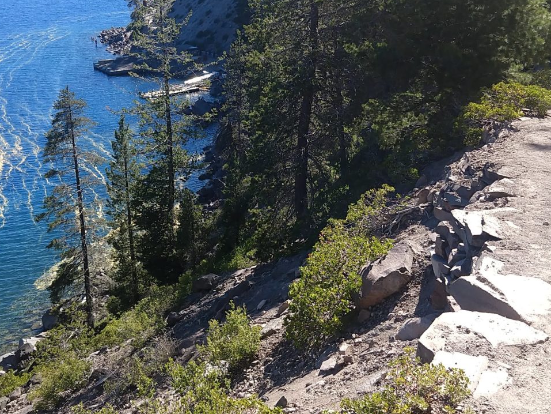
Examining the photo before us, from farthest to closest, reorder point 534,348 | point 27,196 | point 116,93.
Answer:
point 116,93
point 27,196
point 534,348

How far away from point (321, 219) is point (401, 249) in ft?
27.5

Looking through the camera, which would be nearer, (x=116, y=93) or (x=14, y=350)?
(x=14, y=350)

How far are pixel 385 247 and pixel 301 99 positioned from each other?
12218 millimetres

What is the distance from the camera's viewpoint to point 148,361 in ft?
53.9

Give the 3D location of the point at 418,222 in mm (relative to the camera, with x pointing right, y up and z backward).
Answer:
(2665, -254, -12181)

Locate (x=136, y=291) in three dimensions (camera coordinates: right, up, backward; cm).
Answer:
(-651, -387, -3044)

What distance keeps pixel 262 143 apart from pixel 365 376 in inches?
668

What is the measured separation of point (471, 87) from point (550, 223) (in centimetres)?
805

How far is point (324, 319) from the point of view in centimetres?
963

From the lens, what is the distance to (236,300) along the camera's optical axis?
751 inches

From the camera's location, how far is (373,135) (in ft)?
69.0

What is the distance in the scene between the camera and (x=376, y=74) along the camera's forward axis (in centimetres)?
1872

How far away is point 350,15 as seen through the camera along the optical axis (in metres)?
20.1

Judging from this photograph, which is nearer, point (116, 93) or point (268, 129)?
point (268, 129)

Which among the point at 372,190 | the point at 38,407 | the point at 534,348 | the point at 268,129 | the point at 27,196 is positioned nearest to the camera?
the point at 534,348

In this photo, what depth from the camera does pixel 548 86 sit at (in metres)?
20.5

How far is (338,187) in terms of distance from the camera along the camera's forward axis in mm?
19408

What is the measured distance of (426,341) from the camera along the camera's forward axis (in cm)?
712

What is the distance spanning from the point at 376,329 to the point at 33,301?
1213 inches

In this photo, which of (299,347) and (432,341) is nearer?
(432,341)

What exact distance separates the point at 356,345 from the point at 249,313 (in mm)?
7659

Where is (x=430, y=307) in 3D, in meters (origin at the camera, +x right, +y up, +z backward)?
(2.03, -1.29, -8.68)
